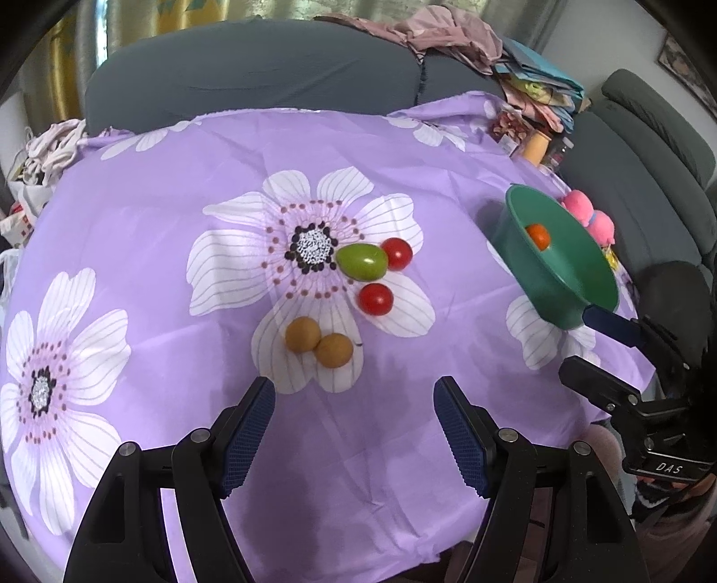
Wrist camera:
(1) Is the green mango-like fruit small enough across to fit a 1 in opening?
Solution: no
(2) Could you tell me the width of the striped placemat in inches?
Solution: not in the image
